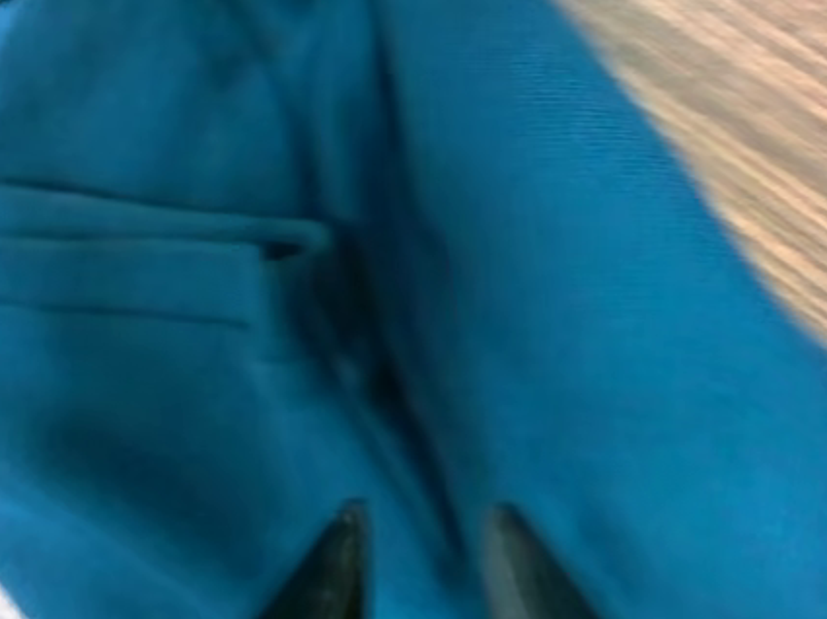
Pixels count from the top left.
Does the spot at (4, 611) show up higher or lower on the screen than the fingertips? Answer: Lower.
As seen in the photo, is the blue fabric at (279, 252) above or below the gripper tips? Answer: Above.
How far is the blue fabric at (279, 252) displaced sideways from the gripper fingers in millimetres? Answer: Left 38 mm.
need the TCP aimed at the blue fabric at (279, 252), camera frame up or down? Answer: Up.
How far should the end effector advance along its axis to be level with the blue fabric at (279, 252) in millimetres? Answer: About 68 mm.
